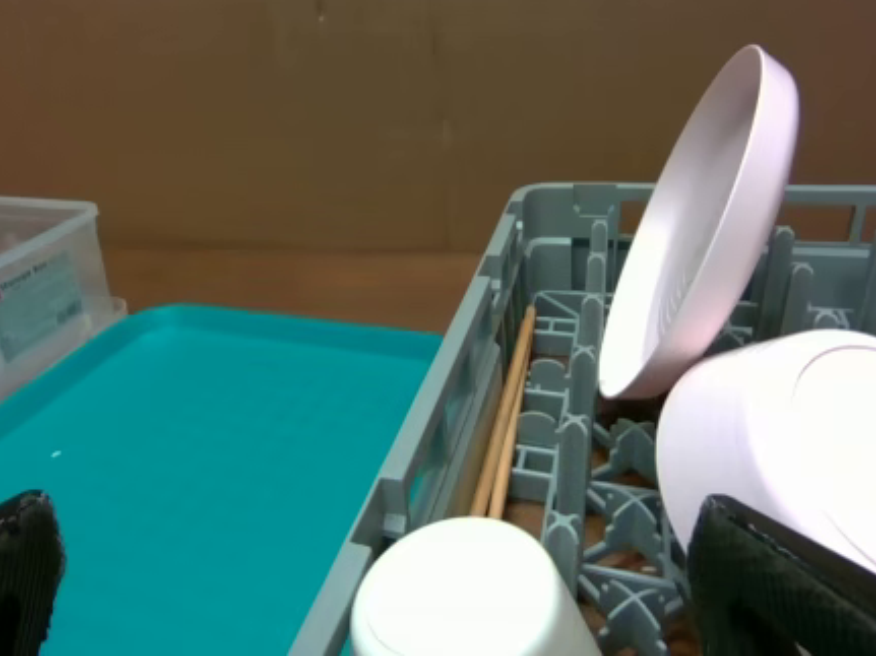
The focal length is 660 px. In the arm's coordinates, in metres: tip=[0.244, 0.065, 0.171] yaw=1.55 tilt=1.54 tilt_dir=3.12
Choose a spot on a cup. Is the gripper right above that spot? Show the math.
Cup: pixel (470, 585)
Going straight down, the gripper lands: below the image
Offset right in the image: about 0.019 m
Offset up in the image: about 0.048 m
Image right, in the arm's axes = (cos(yaw), sin(yaw)) = (cos(1.55), sin(1.55)) = (0.021, 1.000)
Image up, in the arm's axes = (-sin(yaw), cos(yaw)) = (-1.000, 0.021)
Move = offset right * image right + offset up * image up = 0.019 * (0.021, 1.000) + 0.048 * (-1.000, 0.021) = (-0.048, 0.020) m
Goal = tip + move = (0.244, 0.065) + (-0.048, 0.020) = (0.196, 0.085) m
Length of the move = sqrt((-0.048)^2 + 0.020^2) = 0.052 m
Lined up (within 0.02 m)? 0.052 >= 0.02, so no
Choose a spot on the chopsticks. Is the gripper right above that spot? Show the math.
Chopsticks: pixel (505, 423)
Going straight down, the gripper lands: below the image
Offset right in the image: about 0.057 m
Offset up in the image: about 0.220 m
Image right, in the arm's axes = (cos(yaw), sin(yaw)) = (cos(1.55), sin(1.55)) = (0.021, 1.000)
Image up, in the arm's axes = (-sin(yaw), cos(yaw)) = (-1.000, 0.021)
Move = offset right * image right + offset up * image up = 0.057 * (0.021, 1.000) + 0.220 * (-1.000, 0.021) = (-0.219, 0.062) m
Goal = tip + move = (0.244, 0.065) + (-0.219, 0.062) = (0.025, 0.127) m
Length of the move = sqrt((-0.219)^2 + 0.062^2) = 0.228 m
Lined up (within 0.02 m)? 0.228 >= 0.02, so no
